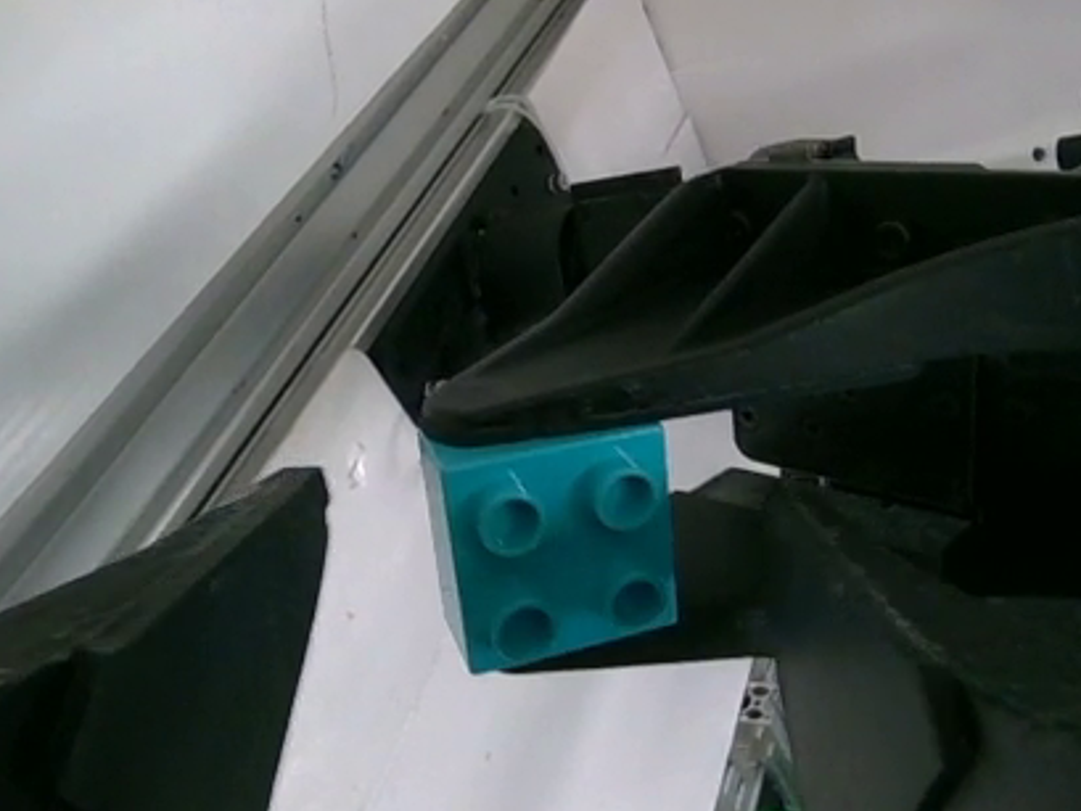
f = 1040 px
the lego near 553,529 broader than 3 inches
no
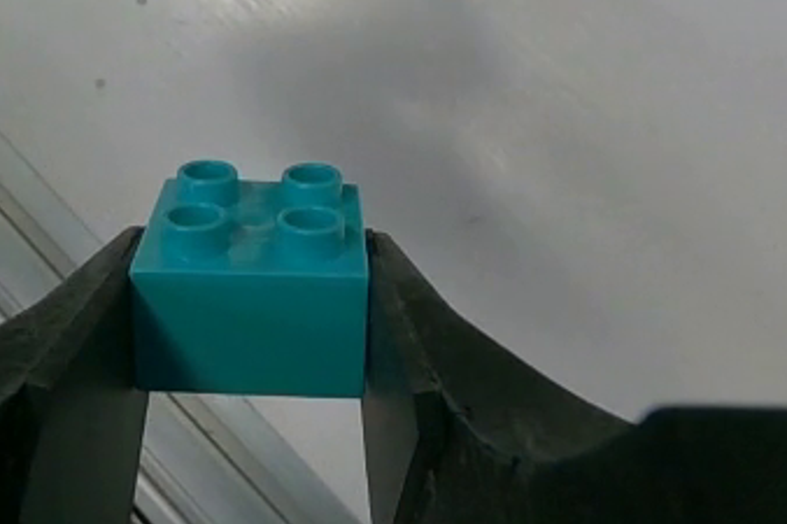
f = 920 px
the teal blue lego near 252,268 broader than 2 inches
no
